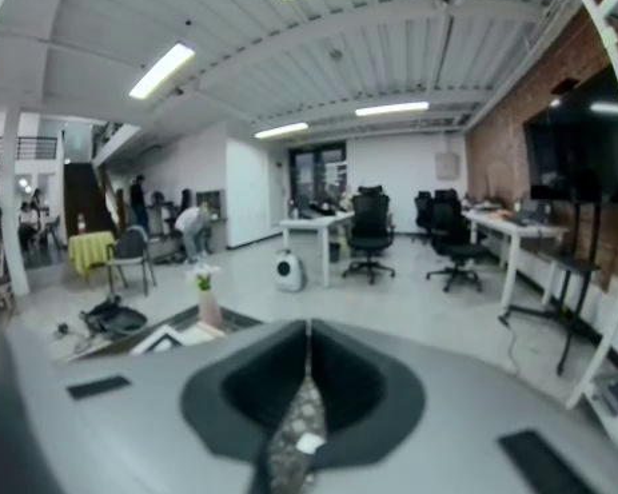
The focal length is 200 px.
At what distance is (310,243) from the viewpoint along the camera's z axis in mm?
4440

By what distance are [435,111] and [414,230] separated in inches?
109.00

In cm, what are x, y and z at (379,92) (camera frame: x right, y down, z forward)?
(124.9, -264.2, 276.5)

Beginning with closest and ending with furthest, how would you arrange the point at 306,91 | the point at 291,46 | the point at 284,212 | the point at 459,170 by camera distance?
the point at 291,46 < the point at 306,91 < the point at 459,170 < the point at 284,212

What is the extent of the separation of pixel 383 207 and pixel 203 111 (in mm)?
3698

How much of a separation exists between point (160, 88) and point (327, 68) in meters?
2.56

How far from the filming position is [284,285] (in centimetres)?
218.2

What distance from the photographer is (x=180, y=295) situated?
6.824 ft

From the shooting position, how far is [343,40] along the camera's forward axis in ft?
5.17

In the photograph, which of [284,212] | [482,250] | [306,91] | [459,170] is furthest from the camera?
[284,212]

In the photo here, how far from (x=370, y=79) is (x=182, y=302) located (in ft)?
12.95

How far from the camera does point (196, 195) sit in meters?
4.15

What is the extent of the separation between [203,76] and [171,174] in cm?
333.0

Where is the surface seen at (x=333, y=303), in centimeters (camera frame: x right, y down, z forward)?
(23.4, 55.8, 194.1)

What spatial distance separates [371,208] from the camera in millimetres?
2549

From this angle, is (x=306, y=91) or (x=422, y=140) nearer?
(x=306, y=91)

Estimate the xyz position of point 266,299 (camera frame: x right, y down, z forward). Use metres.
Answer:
(-0.447, 0.560, 2.073)

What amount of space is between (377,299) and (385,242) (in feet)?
2.40

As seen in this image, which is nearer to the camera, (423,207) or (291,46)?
(291,46)

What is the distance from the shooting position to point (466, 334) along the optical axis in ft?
4.10

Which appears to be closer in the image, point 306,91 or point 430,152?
point 306,91

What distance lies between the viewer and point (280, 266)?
2161mm

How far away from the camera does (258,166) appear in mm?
4589
